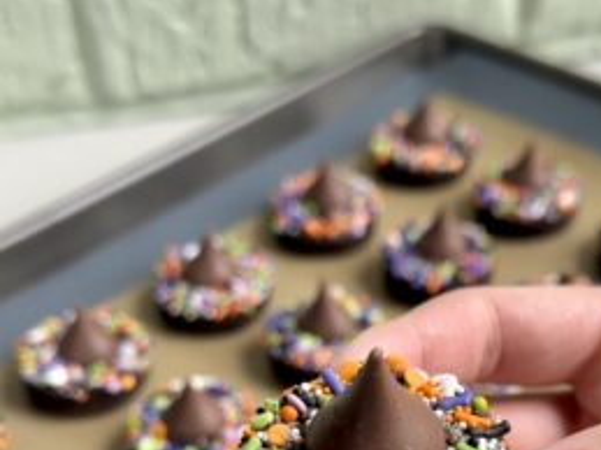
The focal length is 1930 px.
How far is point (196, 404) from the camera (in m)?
0.459
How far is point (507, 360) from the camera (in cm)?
39.7
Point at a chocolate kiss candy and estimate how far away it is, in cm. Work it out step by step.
Position in the image: (377, 434)
Endpoints: (307, 430), (444, 439)
Span in the image = √((444 - 307)² + (439 - 430)²) = 137 px
Real span ≈ 2.2 cm
Depth = focal length × real span / span in the image = 1930 × 2.2 / 137 = 31.0 cm
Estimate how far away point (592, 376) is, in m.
0.405
